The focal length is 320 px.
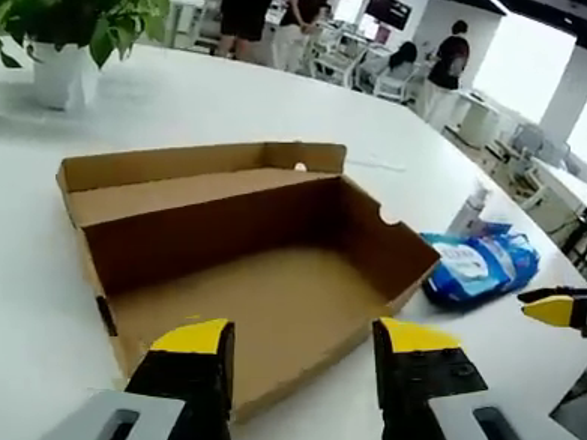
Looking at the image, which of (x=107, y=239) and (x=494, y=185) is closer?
(x=107, y=239)

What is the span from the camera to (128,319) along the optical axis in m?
0.239

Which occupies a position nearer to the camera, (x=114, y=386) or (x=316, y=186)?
(x=114, y=386)

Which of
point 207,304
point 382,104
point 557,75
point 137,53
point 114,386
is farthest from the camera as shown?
point 557,75

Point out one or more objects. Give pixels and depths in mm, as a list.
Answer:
- potted plant [71,6]: 290 mm
- shoe box [251,262]: 340 mm

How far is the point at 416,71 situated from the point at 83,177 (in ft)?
12.888

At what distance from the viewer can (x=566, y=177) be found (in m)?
1.892

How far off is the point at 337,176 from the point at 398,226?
3.60 inches

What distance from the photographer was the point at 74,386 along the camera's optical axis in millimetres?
175

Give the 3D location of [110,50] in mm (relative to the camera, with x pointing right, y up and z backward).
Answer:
(-263, 229, -345)

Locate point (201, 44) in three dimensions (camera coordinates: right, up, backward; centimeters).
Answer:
(-93.5, 171.1, -270.4)

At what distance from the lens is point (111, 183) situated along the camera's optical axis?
328mm

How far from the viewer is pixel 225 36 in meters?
2.445

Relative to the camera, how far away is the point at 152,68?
0.705 m

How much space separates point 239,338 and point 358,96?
1.042 meters

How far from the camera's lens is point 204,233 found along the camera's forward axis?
0.932ft

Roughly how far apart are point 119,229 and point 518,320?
531 millimetres

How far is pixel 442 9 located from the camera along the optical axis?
5.193 m
